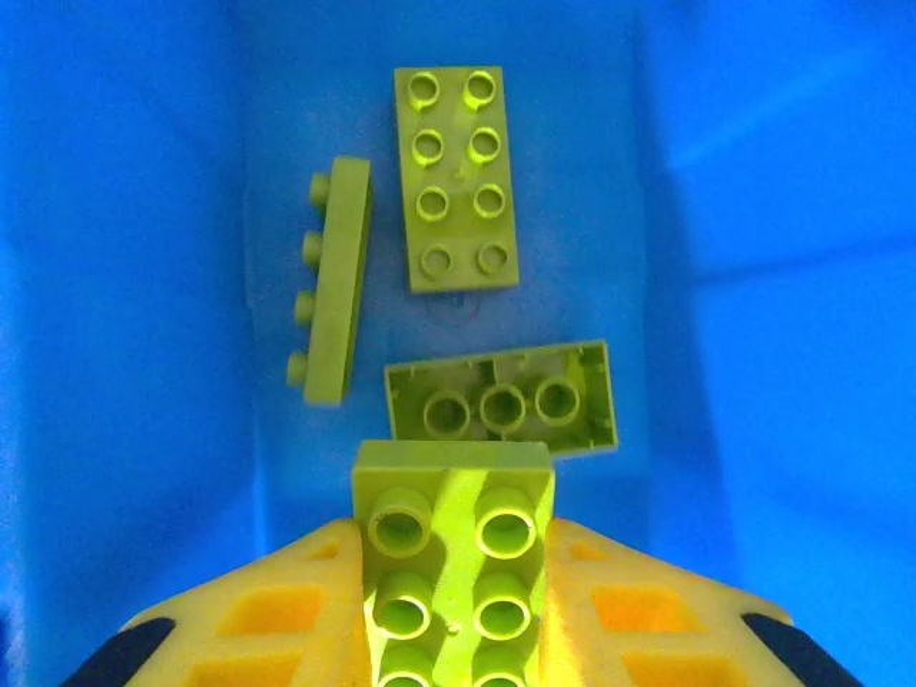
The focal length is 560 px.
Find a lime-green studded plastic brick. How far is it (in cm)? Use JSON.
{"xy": [452, 135], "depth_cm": 16.2}
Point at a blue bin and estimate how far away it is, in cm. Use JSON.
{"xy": [713, 161], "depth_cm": 14.6}
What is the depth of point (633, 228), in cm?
18.4
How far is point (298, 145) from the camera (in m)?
0.172
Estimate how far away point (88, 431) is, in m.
0.081
